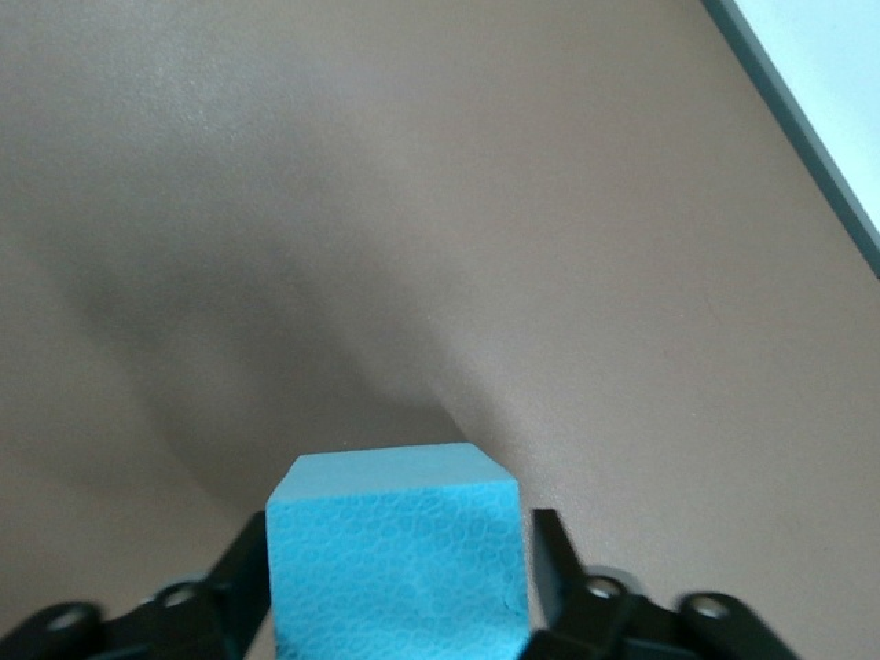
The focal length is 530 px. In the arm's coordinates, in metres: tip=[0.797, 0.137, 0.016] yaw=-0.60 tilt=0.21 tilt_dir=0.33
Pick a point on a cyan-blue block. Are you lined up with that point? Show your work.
Cyan-blue block: at (396, 557)
Going straight down, the gripper lands at: (408, 525)
Error right in the picture ≈ -0.005 m
Error up in the picture ≈ 0.005 m (measured parallel to the ground, though from here the point appears below the landing spot)
Picture right, in the arm's axes = (cos(yaw), sin(yaw)) = (cos(-0.60), sin(-0.60)) = (0.825, -0.565)
Picture up, in the arm's axes = (-sin(yaw), cos(yaw)) = (0.565, 0.825)
Move = error right × picture right + error up × picture up = -0.005 × (0.825, -0.565) + 0.005 × (0.565, 0.825) = (-0.001, 0.007) m
Goal = tip + move = (0.797, 0.137) + (-0.001, 0.007) = (0.796, 0.144) m
Distance to move = √((-0.001)² + 0.007²) = 0.007 m
Lined up (within 0.02 m)? 0.007 < 0.02, so yes
